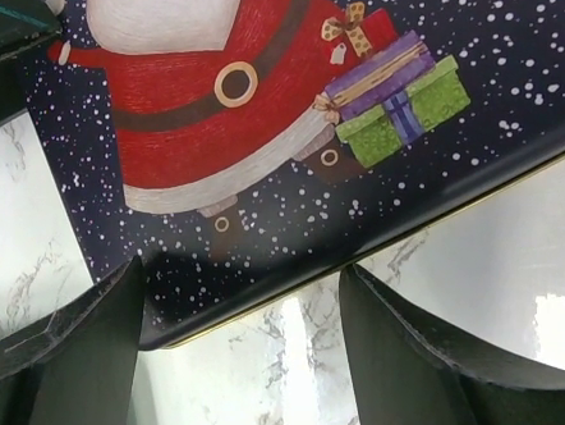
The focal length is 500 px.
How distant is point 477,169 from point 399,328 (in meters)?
0.042

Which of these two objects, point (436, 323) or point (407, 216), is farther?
point (407, 216)

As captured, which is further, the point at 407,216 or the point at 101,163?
the point at 101,163

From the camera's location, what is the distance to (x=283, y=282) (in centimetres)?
13.4

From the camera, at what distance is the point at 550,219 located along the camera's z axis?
166 millimetres

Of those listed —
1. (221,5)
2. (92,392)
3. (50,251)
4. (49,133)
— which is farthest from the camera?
(50,251)

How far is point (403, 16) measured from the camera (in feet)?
0.397

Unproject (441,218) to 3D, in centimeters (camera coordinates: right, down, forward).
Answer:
(3.8, 0.1, 12.2)

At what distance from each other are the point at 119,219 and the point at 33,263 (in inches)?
4.91

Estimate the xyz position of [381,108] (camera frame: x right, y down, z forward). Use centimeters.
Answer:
(2.4, -2.5, 12.3)

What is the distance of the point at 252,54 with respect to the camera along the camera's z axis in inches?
5.34

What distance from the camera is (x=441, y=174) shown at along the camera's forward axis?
11.7 cm

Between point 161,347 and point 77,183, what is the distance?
0.059m

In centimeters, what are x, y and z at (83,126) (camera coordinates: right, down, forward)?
(-6.5, -2.8, 15.8)

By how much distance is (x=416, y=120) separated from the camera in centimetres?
11.9

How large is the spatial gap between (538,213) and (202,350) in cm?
13.8

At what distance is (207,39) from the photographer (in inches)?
5.55

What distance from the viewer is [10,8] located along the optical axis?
0.154m

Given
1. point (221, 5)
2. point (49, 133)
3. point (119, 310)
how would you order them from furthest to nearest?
point (49, 133) → point (221, 5) → point (119, 310)

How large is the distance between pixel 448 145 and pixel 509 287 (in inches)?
3.00

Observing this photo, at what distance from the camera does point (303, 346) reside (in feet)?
0.640

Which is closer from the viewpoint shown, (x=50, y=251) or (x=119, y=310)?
(x=119, y=310)

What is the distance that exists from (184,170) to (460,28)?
0.080 metres
